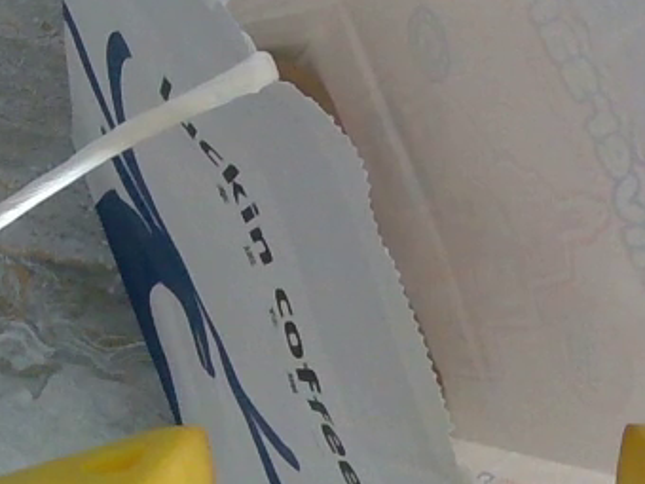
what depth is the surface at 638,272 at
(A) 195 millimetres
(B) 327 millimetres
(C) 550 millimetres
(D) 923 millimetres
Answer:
(A) 195 millimetres
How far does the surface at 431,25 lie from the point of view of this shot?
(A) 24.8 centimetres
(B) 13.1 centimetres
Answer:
(A) 24.8 centimetres
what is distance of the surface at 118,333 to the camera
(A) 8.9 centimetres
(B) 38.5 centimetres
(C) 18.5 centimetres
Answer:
(B) 38.5 centimetres
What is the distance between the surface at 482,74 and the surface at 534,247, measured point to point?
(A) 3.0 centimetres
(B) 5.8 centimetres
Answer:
(B) 5.8 centimetres
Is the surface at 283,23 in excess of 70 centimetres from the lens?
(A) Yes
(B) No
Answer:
(B) No
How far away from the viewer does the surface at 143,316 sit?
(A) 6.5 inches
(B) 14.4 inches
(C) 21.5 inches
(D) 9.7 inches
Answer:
(B) 14.4 inches
